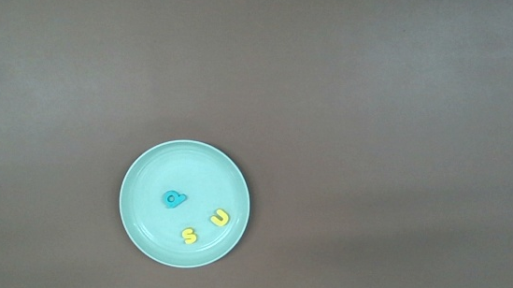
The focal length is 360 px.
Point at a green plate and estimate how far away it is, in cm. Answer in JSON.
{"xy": [145, 220], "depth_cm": 57.4}
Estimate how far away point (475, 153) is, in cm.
55.5
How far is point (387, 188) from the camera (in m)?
0.566
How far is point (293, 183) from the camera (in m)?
0.568
